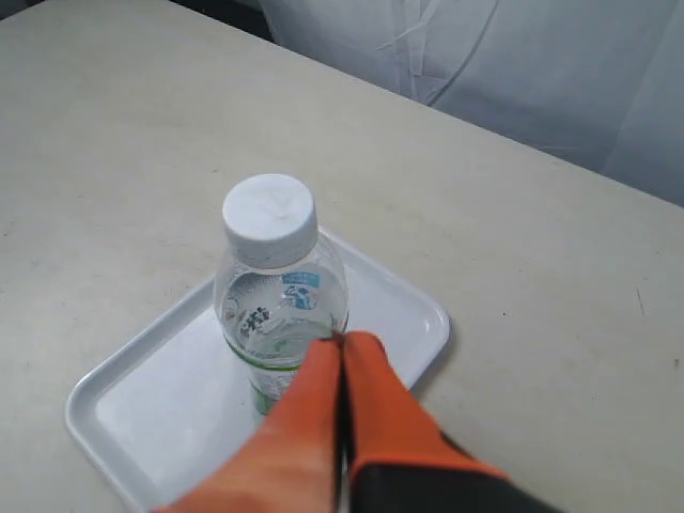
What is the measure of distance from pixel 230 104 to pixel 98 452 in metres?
0.435

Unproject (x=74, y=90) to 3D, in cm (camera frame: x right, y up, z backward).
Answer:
(-35.0, 18.8, -69.8)

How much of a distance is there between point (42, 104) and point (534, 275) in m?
0.625

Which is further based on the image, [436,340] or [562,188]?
[562,188]

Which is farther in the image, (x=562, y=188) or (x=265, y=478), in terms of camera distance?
(x=562, y=188)

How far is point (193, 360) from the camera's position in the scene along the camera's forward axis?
43.9 cm

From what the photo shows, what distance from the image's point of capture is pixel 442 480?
65 mm

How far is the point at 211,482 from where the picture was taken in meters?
0.067

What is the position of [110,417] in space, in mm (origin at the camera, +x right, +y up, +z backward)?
(-177, -142, -410)

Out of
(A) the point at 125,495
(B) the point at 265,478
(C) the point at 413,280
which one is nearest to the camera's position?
(B) the point at 265,478

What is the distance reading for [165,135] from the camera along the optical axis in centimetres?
63.4

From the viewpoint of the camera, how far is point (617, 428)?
402mm

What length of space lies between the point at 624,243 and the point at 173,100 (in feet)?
1.797

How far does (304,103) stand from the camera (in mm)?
677

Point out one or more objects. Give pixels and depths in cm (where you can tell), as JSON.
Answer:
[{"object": "tray", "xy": [161, 407], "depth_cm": 41.4}, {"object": "water bottle", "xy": [276, 288]}]

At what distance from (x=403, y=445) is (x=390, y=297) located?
15.94 inches

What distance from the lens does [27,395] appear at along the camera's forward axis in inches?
16.65

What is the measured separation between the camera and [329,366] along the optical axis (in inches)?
3.96
